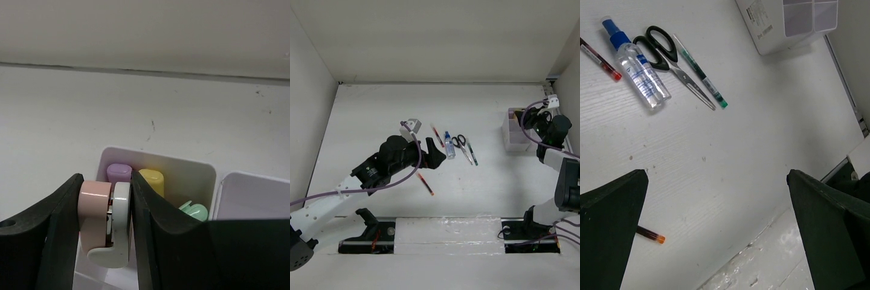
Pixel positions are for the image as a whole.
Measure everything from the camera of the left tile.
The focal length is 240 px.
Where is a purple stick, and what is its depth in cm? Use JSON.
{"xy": [119, 172], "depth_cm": 20.5}
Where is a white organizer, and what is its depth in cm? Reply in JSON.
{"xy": [187, 175], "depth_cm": 19.0}
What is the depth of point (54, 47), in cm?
52.5
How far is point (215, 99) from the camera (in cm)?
39.0
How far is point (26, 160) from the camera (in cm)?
39.2
